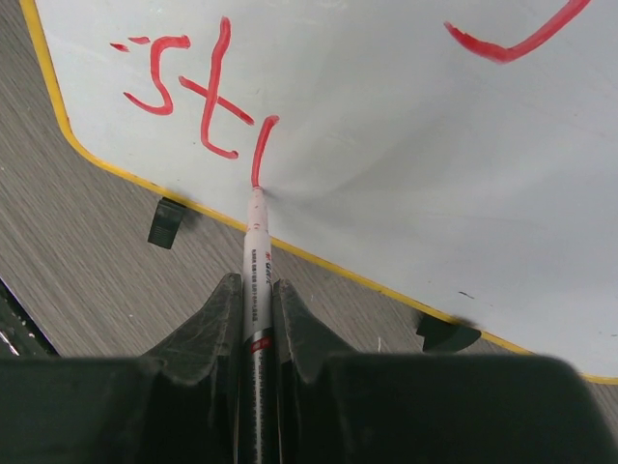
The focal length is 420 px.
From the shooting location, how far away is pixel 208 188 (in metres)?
0.19

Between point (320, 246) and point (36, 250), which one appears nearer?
point (320, 246)

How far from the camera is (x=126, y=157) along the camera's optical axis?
18.9cm

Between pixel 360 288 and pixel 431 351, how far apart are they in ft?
0.16

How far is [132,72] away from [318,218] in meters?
0.09

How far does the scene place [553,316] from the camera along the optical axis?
0.19m

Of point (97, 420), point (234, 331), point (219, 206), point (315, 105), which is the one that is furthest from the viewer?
point (219, 206)

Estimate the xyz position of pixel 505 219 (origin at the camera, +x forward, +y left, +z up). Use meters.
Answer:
(0.151, -0.067, 0.004)

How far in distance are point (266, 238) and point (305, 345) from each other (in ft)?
0.24

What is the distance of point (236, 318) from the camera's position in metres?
0.11

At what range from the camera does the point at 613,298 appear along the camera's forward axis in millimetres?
168

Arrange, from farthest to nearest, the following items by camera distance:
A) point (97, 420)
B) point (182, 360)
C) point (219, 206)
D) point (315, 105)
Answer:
point (219, 206)
point (315, 105)
point (182, 360)
point (97, 420)

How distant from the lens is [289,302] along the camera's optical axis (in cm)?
11.5

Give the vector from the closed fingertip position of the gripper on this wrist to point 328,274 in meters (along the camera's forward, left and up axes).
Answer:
(0.095, -0.029, -0.004)

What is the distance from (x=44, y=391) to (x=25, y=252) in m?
0.26

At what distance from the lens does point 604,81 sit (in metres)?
0.10

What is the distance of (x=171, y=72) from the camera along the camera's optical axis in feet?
0.46

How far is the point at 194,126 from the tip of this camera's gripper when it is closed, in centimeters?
6.7

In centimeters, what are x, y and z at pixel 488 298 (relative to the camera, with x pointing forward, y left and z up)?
(19.3, -7.9, -2.9)

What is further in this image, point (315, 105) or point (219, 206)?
point (219, 206)

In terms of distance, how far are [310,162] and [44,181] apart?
0.564ft

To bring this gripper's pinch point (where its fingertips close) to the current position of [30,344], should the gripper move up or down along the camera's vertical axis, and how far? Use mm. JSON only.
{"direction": "down", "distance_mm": 53}

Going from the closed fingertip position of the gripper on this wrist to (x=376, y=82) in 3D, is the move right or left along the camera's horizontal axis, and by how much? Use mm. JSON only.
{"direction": "right", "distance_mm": 37}

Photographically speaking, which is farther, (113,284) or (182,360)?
(113,284)

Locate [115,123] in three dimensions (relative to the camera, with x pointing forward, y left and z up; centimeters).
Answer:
(17.1, 8.3, 4.7)

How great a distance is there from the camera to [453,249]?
17.3 centimetres

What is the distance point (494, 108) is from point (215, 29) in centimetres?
8.2
